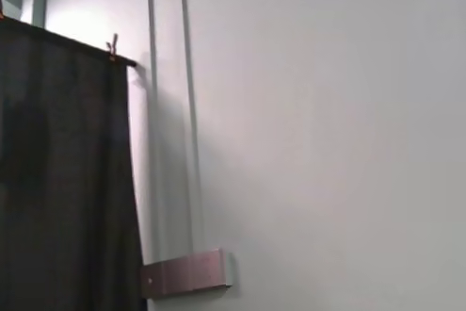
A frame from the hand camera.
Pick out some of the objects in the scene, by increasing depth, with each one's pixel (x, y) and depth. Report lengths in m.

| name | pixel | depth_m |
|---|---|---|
| metal bracket | [202, 271] | 0.866 |
| clothespin | [111, 46] | 1.143 |

